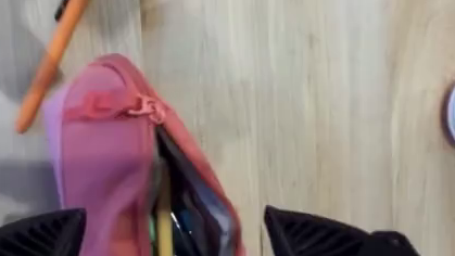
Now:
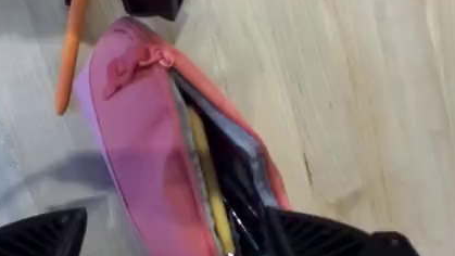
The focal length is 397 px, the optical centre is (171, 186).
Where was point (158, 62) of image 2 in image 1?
[148, 115]
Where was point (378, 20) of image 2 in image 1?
[351, 115]
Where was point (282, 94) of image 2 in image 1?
[252, 164]
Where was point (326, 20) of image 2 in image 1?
[306, 103]
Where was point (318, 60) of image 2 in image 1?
[292, 139]
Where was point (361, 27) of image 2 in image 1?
[335, 118]
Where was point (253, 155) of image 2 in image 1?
[225, 229]
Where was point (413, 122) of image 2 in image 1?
[363, 216]
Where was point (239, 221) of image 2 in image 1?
out of view
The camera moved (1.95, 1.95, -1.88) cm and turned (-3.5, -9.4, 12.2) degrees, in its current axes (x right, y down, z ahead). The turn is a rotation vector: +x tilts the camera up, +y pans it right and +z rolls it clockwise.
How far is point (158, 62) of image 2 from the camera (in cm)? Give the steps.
Match in image 1: (148, 115)
Lens distortion: small
With the camera's turn undone = (148, 115) rotated by (3.5, 9.4, -12.2) degrees = (196, 89)
Disparity in x = 196 - 158 = 38 px
Pixels from centre = 196 - 171 = 25 px
Depth = (focal length * move right - pixels from centre * move ahead) / disparity = (397 * 1.95 - 25 * (-1.88)) / 38 = (774.15 - (-47)) / 38 = 821.15 / 38 = 21.6 cm
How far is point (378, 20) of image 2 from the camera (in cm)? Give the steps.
Match in image 1: (351, 115)
Lens distortion: small
With the camera's turn undone = (351, 115) rotated by (3.5, 9.4, -12.2) degrees = (415, 34)
Disparity in x = 415 - 378 = 37 px
Pixels from centre = 415 - 171 = 244 px
Depth = (focal length * move right - pixels from centre * move ahead) / disparity = (397 * 1.95 - 244 * (-1.88)) / 37 = (774.15 - (-458.72)) / 37 = 1232.87 / 37 = 33.3 cm
